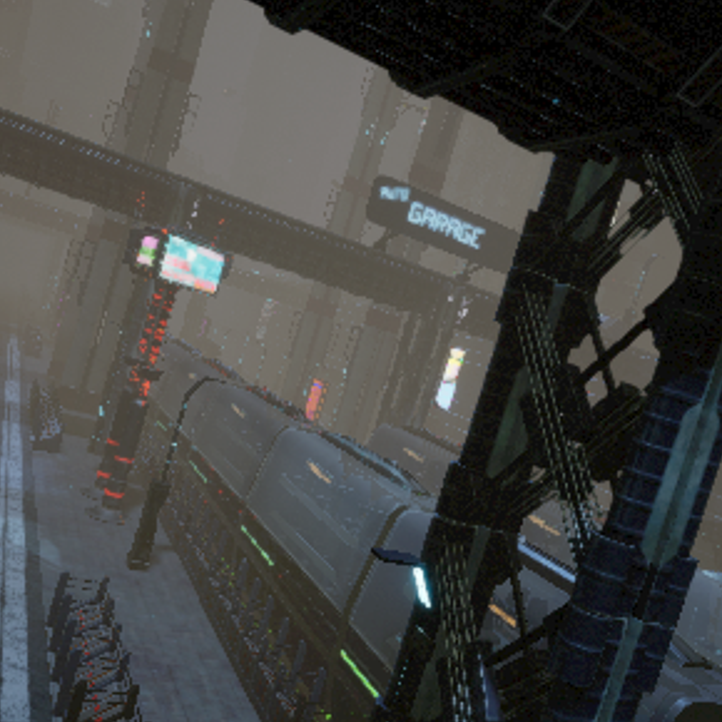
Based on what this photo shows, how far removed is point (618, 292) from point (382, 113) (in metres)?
25.4

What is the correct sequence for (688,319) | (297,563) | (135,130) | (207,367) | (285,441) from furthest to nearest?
(135,130) → (207,367) → (285,441) → (297,563) → (688,319)

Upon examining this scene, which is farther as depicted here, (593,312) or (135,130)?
(135,130)

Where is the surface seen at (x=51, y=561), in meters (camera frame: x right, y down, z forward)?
(-8.00, 5.27, 20.81)

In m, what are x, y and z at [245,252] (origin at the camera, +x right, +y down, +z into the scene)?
(-4.98, -4.66, 35.82)

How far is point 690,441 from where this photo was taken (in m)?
6.80

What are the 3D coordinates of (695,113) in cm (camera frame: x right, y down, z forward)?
(276, -201, 656)

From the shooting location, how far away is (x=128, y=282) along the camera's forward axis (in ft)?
142

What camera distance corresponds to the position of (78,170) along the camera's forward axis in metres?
32.1

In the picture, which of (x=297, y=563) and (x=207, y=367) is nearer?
(x=297, y=563)

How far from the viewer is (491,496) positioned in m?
9.36

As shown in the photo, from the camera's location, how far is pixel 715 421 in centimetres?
689

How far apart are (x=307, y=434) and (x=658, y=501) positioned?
1810cm

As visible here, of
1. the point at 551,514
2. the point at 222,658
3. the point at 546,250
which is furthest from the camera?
the point at 551,514

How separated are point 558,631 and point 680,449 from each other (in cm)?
193

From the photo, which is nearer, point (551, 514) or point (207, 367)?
point (207, 367)

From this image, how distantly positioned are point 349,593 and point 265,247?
21483 mm

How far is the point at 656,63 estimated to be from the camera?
6.09 meters

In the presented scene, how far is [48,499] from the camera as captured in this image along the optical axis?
2615 centimetres

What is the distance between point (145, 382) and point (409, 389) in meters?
16.5

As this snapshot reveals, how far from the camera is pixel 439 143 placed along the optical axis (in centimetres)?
4846

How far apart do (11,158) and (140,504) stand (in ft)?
46.4

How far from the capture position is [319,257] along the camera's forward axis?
36379 mm
